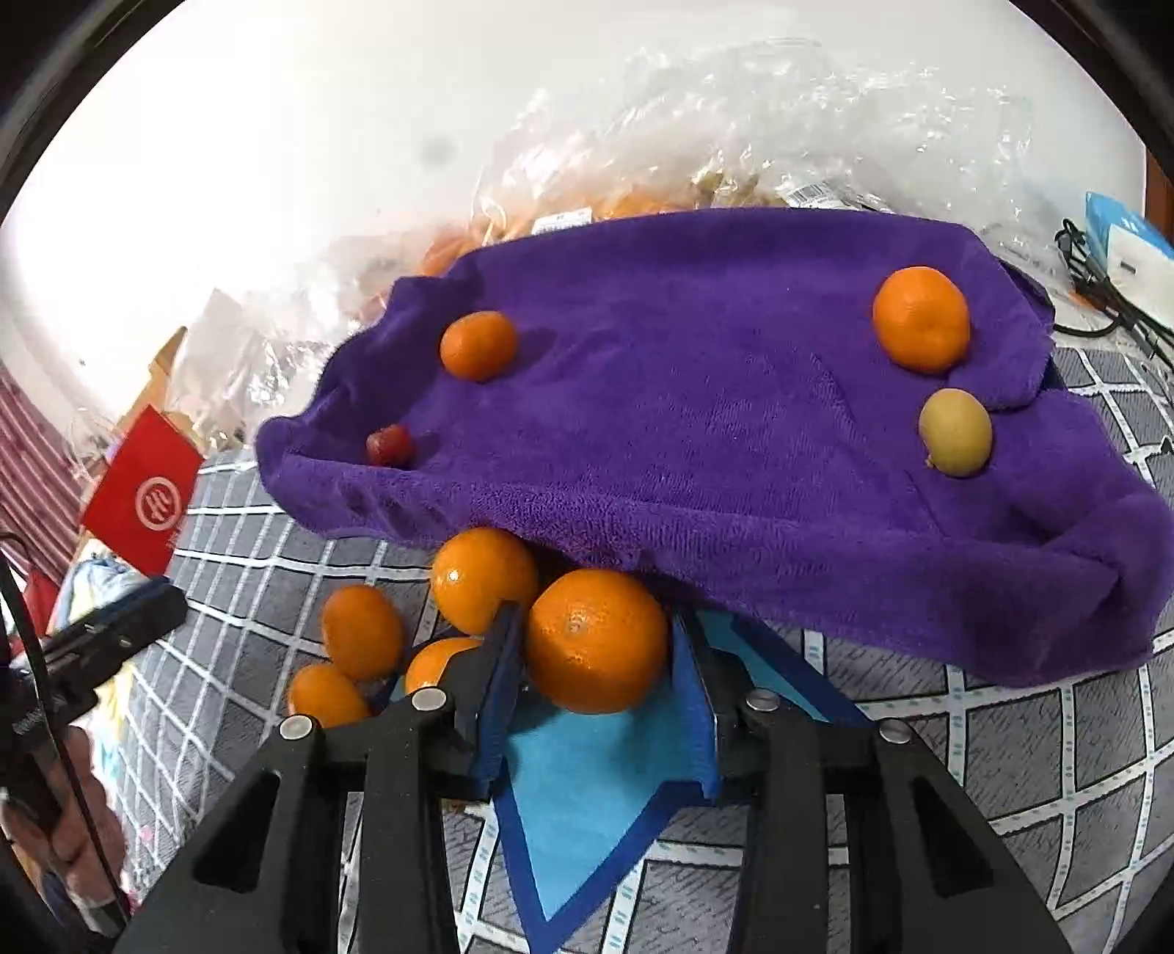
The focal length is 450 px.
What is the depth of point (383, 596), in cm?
14.8
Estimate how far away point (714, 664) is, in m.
0.089
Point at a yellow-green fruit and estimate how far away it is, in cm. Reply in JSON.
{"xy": [956, 432], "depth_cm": 10.5}
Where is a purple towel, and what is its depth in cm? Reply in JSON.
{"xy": [734, 456], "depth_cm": 15.0}
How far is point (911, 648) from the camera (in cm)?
9.5
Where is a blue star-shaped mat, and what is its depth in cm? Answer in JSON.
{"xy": [588, 793], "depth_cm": 10.4}
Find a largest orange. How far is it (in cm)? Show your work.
Position in the image: (596, 639)
Opposite edges: (525, 642), (669, 642)
Size in pixels = 669 − 525 = 144 px
Actual size ≈ 3.5 cm
Depth = focal length × actual size ÷ size in pixels = 450 × 3.5 ÷ 144 = 10.9 cm
